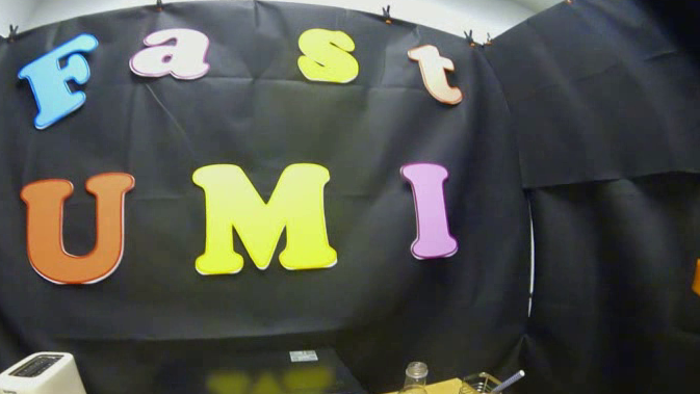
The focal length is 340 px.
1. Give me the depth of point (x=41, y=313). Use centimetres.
46.1
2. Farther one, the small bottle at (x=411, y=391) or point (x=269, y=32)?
point (x=269, y=32)
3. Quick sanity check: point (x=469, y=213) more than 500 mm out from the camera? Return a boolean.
true
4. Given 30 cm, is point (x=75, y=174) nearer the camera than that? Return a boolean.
false
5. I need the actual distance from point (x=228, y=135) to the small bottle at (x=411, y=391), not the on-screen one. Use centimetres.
75.2
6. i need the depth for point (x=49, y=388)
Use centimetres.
29.6
